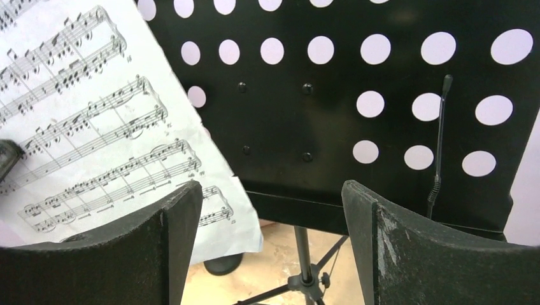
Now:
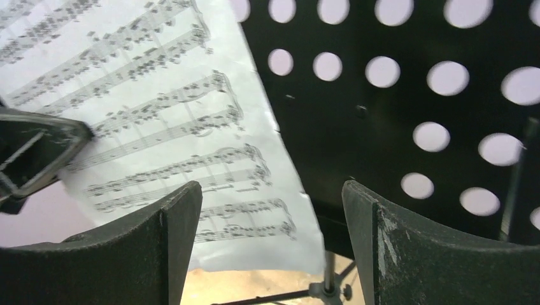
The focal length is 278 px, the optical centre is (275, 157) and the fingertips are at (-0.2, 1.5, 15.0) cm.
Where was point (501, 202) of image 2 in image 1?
[434, 154]
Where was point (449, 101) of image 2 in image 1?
[381, 70]
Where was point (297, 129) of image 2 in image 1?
[254, 114]
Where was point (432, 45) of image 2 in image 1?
[359, 21]
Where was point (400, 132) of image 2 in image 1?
[344, 104]
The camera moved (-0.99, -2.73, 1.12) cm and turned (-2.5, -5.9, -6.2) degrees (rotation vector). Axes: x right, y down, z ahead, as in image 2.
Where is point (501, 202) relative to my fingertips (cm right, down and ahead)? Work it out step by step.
In image 1: (434, 154)
Lens distortion: small
Corrected for the turn = (434, 154) rotated by (2.5, 5.9, 6.2) degrees = (474, 161)
Shift in y = 161 - 202 = -41 px
Pixels from centre = 161 - 157 = 4 px
Depth = (focal length · move down - pixels from centre · move ahead) / shift = (278 · (-2.73) - 4 · 1.12) / (-41) = (-758.94 - 4.48) / (-41) = -763.42 / (-41) = 18.6 cm
Right of the camera ≈ 15.4 cm
Down from the camera ≈ 3.1 cm
Offset = (right, down, depth) - fingertips = (15.4, 3.1, 18.6) - (-0.2, 1.5, 15.0) = (15.6, 1.6, 3.6) cm
If I closed now, would that point be between the fingertips? no
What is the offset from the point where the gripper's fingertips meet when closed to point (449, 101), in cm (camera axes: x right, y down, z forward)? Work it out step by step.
In image 1: (381, 70)
Lens distortion: small
Corrected for the turn = (381, 70) rotated by (2.5, 5.9, 6.2) degrees = (427, 66)
Shift in y = 66 - 101 = -35 px
Pixels from centre = 66 - 157 = -91 px
Depth = (focal length · move down - pixels from centre · move ahead) / shift = (278 · (-2.73) - (-91) · 1.12) / (-35) = (-758.94 - (-101.92)) / (-35) = -657.02 / (-35) = 18.8 cm
Right of the camera ≈ 12.0 cm
Down from the camera ≈ -3.8 cm
Offset = (right, down, depth) - fingertips = (12.0, -3.8, 18.8) - (-0.2, 1.5, 15.0) = (12.2, -5.3, 3.8) cm
If I closed now, would that point be between the fingertips? no
